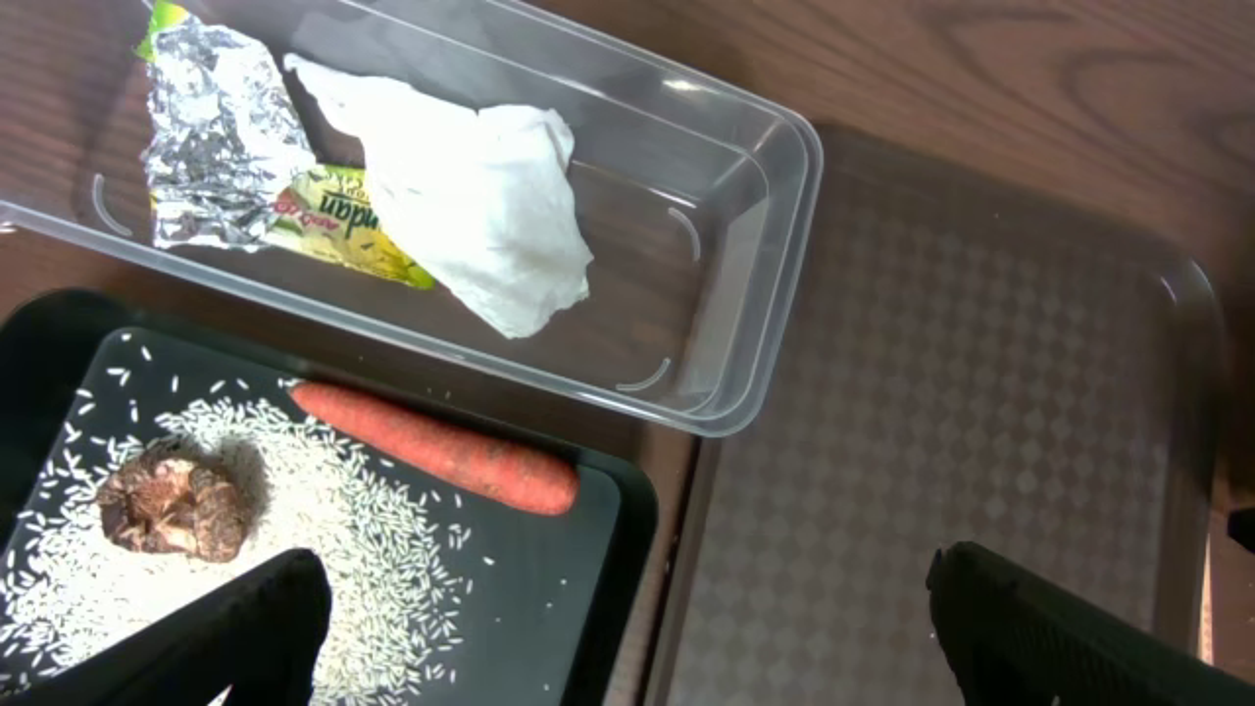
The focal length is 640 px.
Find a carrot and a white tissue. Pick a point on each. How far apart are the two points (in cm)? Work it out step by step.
Carrot: at (499, 469), depth ≈ 28.3 cm
White tissue: at (473, 199), depth ≈ 29.0 cm
Offset in the image plane ≈ 12.3 cm
Depth offset = 29.0 - 28.3 = 0.7 cm
Total distance = √(offset in the image plane² + depth offset²) = √(12.3² + 0.7²) = 12.3 cm
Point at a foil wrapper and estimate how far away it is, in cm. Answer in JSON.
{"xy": [228, 153], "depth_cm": 28.2}
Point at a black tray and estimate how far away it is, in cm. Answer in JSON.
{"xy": [542, 620], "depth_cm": 30.4}
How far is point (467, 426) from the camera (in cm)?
29.5
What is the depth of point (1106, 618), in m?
0.07
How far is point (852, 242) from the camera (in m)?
0.35
